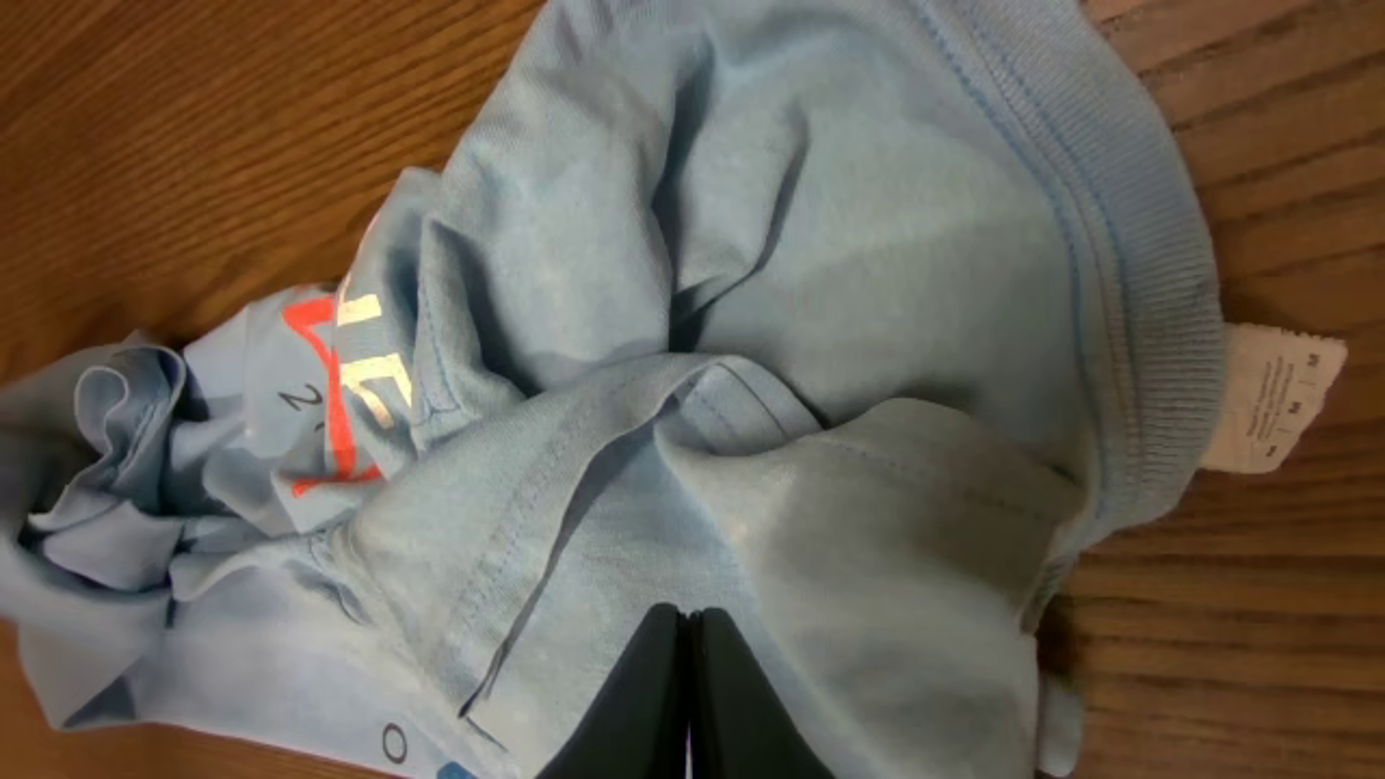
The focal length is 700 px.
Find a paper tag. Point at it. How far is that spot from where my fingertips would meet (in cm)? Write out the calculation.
Where the fingertips would meet: at (684, 644), depth: about 9.5 cm
Paper tag: at (1282, 364), depth: about 12.7 cm
Ahead = object depth - fingertip depth = 12.7 - 9.5 = 3.2 cm
Right of the fingertips: about 10.9 cm
Down from the fingertips: about -3.9 cm
Distance = sqrt(ahead^2 + right^2 + down^2) = sqrt(3.2^2 + 10.9^2 + (-3.9)^2) = 12.0 cm
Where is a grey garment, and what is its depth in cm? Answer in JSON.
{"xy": [358, 511], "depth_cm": 19.2}
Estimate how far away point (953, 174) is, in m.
0.14
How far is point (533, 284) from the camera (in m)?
0.16
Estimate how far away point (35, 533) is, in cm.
28.2
